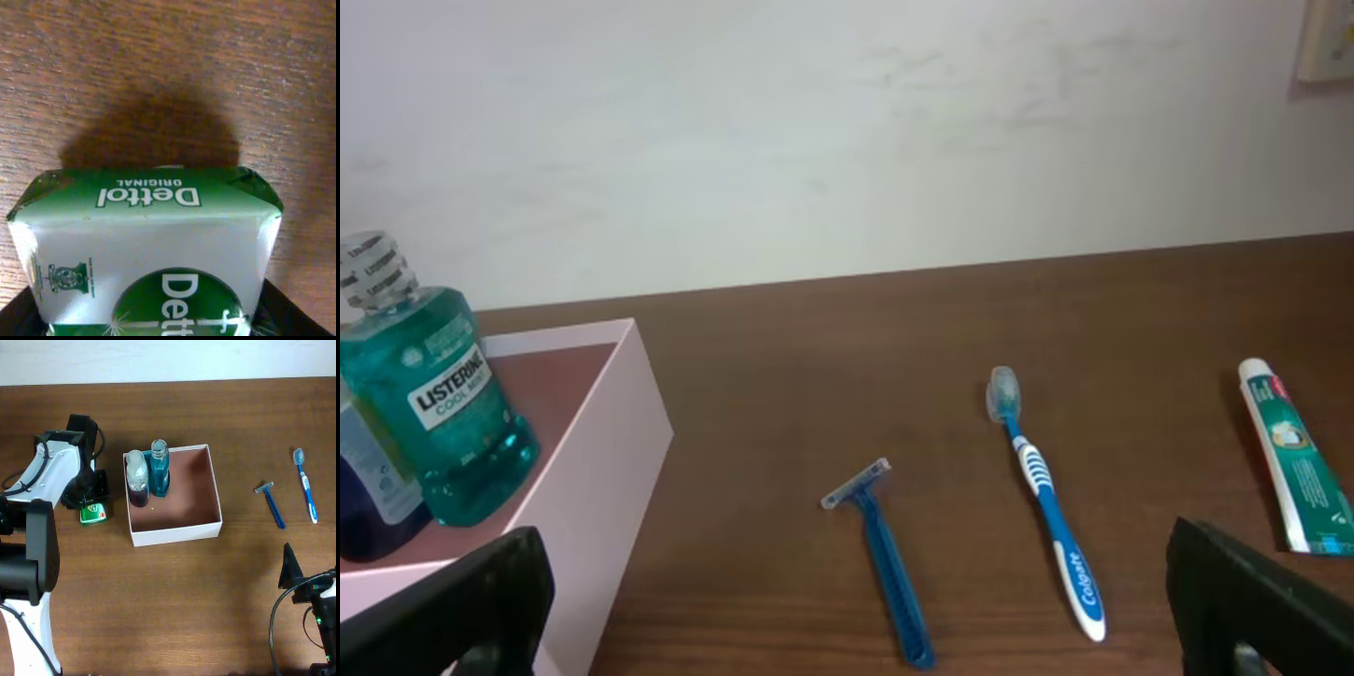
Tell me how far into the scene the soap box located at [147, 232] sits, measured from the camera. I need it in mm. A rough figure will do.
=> 57
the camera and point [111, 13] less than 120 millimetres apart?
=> Yes
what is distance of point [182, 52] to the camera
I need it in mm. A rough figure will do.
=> 71
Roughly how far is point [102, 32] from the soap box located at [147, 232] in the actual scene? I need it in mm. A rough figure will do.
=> 45
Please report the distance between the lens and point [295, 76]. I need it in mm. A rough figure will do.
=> 74
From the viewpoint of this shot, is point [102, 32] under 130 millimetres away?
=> Yes
